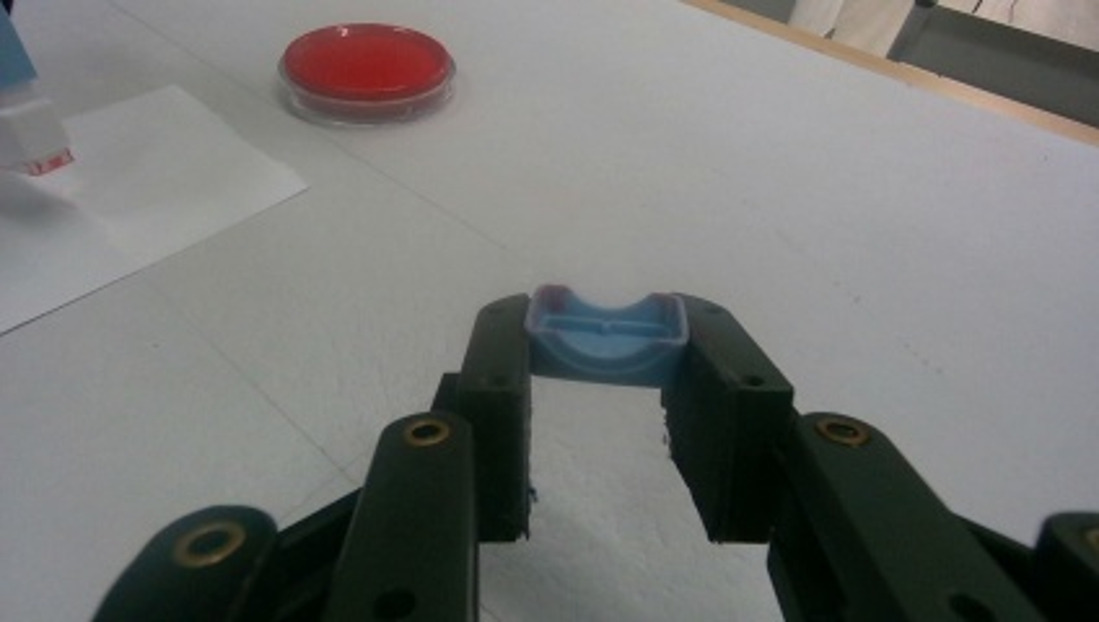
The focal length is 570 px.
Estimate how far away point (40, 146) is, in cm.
17.1
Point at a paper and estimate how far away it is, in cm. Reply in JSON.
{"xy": [167, 180], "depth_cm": 21.0}
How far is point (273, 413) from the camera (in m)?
0.149
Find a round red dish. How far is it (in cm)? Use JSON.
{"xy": [369, 71], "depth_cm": 25.8}
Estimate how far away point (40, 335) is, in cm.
15.8
